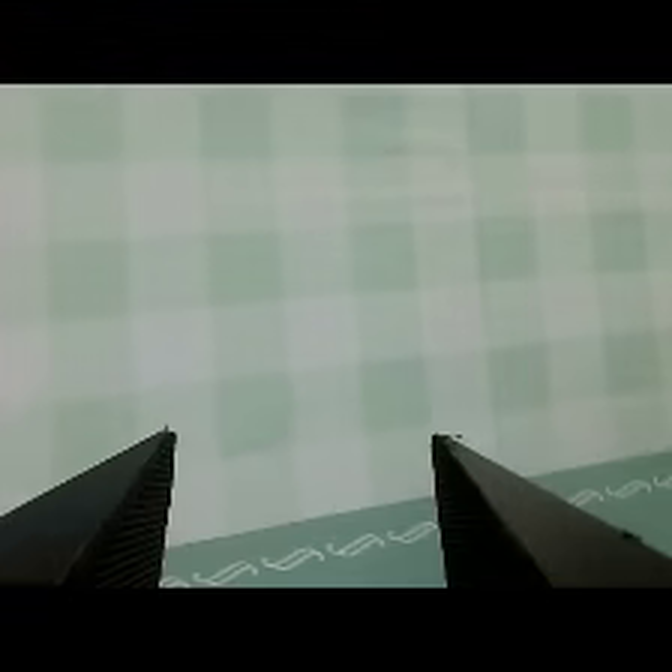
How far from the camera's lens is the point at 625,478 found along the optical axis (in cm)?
42.9

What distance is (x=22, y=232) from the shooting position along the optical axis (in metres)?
0.34

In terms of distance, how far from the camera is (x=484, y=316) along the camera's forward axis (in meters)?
0.41

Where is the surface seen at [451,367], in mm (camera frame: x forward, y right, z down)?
(403, 77, 11)

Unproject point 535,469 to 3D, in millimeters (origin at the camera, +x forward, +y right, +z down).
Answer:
(413, 127, 70)

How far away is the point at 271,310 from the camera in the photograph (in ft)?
1.23

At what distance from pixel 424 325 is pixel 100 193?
7.25 inches

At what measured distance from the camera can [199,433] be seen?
36.0 cm

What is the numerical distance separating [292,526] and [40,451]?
12.9 centimetres

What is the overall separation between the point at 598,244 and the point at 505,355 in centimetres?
9.5

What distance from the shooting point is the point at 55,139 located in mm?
353

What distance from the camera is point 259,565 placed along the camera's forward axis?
0.36 m

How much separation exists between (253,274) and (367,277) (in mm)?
63

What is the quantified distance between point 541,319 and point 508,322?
22mm

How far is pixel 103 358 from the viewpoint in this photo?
0.35 metres

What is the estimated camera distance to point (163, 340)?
1.178 feet

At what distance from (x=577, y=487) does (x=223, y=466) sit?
0.21m

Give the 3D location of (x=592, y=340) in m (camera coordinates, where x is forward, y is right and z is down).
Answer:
(0.431, 0.167, -0.004)
